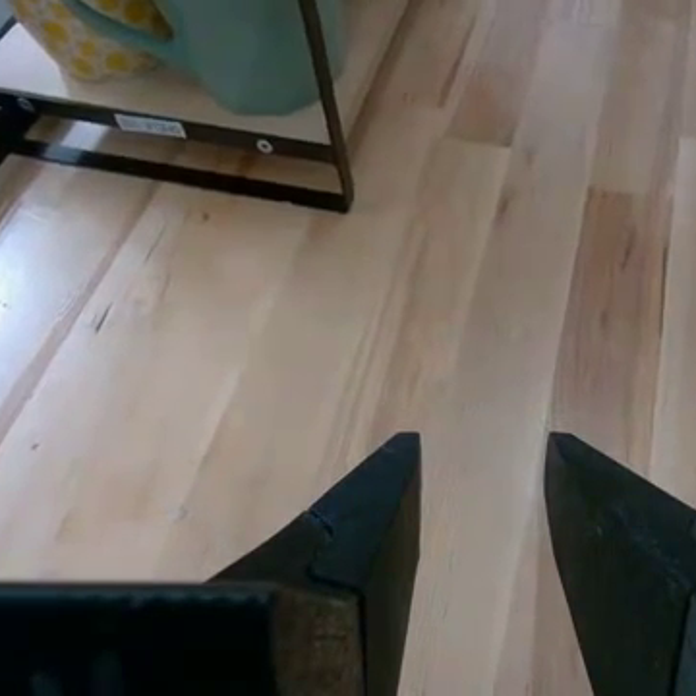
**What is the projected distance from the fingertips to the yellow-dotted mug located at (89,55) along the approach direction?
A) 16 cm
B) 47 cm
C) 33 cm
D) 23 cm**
D) 23 cm

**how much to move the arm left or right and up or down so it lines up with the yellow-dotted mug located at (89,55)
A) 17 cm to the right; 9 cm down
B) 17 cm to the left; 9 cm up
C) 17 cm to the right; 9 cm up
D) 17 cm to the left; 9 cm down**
B) 17 cm to the left; 9 cm up

